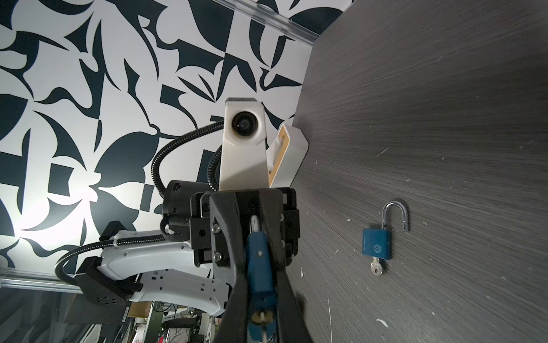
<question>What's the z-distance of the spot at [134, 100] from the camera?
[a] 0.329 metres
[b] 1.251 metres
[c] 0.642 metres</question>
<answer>c</answer>
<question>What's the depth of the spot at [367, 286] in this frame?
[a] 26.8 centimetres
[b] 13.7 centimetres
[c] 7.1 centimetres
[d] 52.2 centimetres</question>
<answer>a</answer>
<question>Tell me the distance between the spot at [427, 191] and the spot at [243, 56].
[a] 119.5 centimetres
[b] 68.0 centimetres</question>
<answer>b</answer>
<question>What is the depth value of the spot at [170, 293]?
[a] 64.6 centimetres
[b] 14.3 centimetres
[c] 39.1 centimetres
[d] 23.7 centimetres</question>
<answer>c</answer>
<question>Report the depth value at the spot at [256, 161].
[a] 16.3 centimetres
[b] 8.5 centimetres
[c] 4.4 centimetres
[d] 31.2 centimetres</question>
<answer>a</answer>
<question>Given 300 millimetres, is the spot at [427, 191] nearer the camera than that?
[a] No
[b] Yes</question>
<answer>b</answer>
